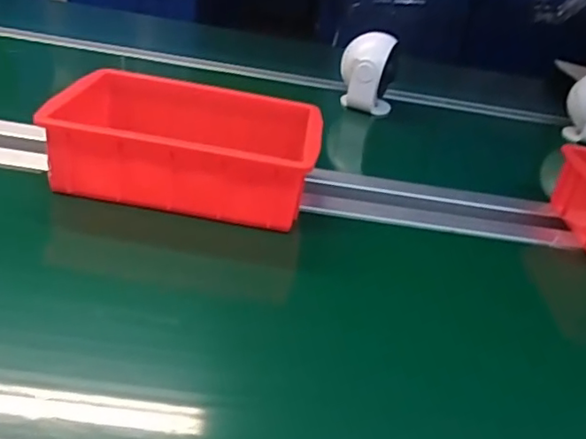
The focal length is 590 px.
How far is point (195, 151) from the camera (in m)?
0.69
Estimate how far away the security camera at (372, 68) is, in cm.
109.6
